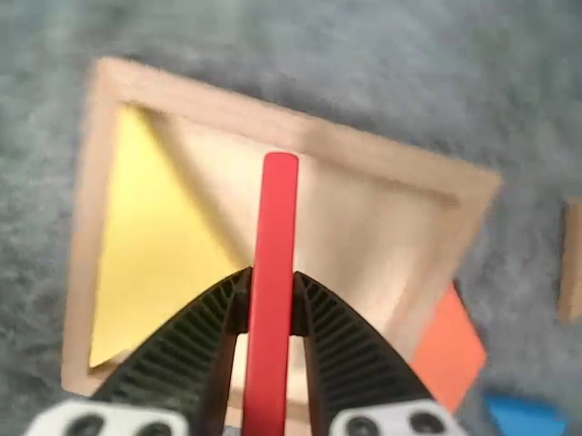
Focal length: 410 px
Question: Depth to pixel x=95, y=139, please.
[A] 9.3 centimeters
[B] 13.4 centimeters
Answer: B

Question: What's the camera's distance to pixel x=396, y=34?
[A] 18.4 centimeters
[B] 28.1 centimeters
[C] 12.1 centimeters
Answer: C

Question: I need to know which is nearer the camera, pixel x=265, y=288 or pixel x=150, y=223.
[A] pixel x=150, y=223
[B] pixel x=265, y=288
Answer: B

Question: Which is farther away in this picture, pixel x=384, y=376 or pixel x=511, y=342?
[A] pixel x=384, y=376
[B] pixel x=511, y=342
Answer: B

